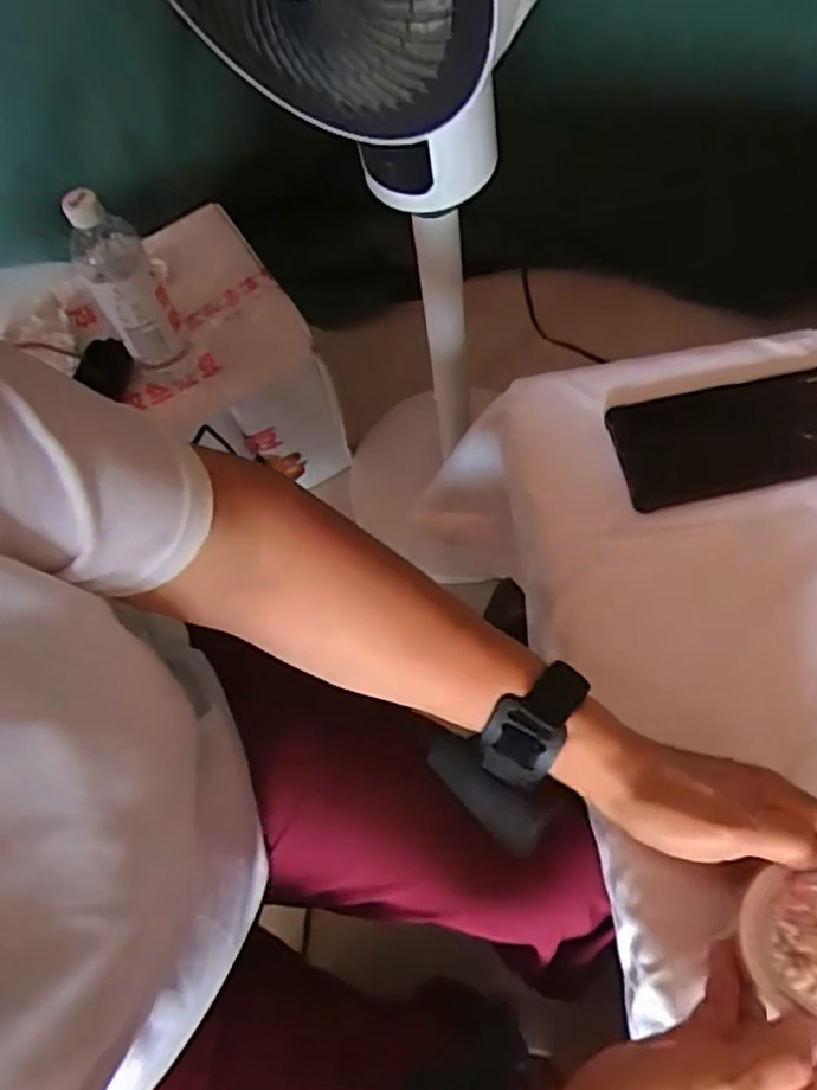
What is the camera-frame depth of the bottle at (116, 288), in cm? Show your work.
Edges: (76, 188), (164, 367)
Real span across the line of sight ≈ 19.2 cm
Span in the image = √((164 - 76)² + (367 - 188)²) = 199 px
Focal length ≈ 740 px
Depth = focal length · real span / span in the image = 740 · 19.2 / 199 = 71.4 cm
